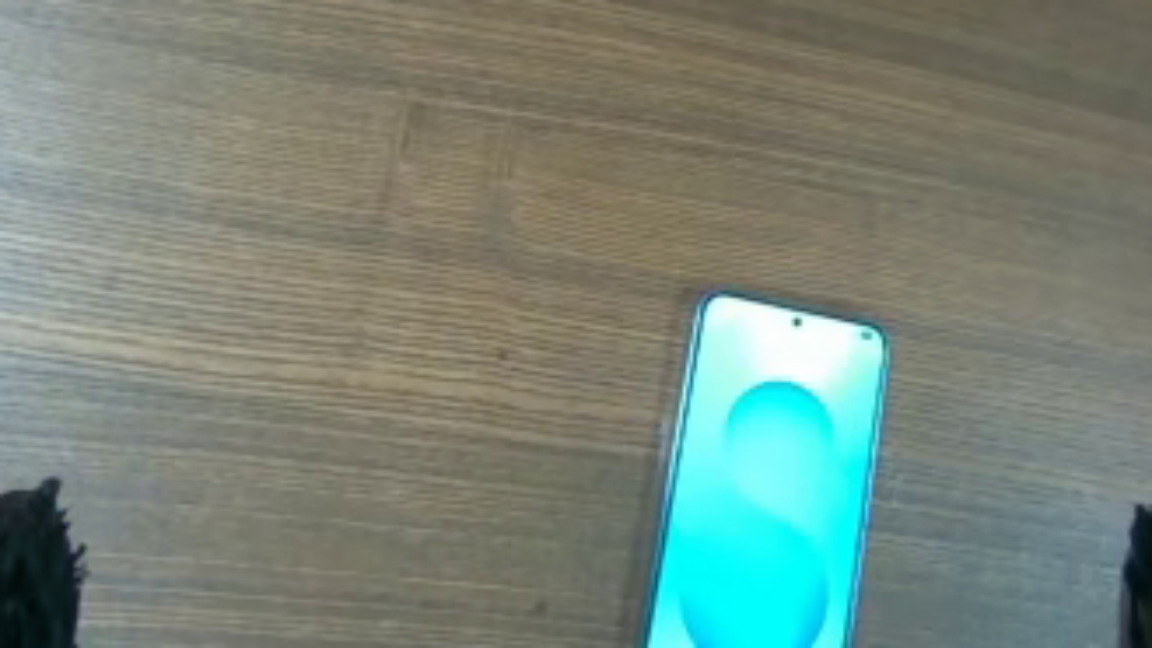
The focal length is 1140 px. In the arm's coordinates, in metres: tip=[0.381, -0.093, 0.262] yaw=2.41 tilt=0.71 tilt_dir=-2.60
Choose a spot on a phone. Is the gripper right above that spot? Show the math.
Phone: at (775, 450)
Spot straight below the gripper: (401, 451)
Error right in the picture ≈ 0.123 m
Error up in the picture ≈ 0.001 m
Picture right, in the arm's axes = (cos(yaw), sin(yaw)) = (cos(2.41), sin(2.41)) = (-0.744, 0.668)
Picture up, in the arm's axes = (-sin(yaw), cos(yaw)) = (-0.668, -0.744)
Move = error right * picture right + error up * picture up = 0.123 * (-0.744, 0.668) + 0.001 * (-0.668, -0.744) = (-0.092, 0.081) m
Goal = tip + move = (0.381, -0.093) + (-0.092, 0.081) = (0.289, -0.012) m
Distance to move = sqrt((-0.092)^2 + 0.081^2) = 0.123 m
Lined up (within 0.02 m)? 0.123 >= 0.02, so no
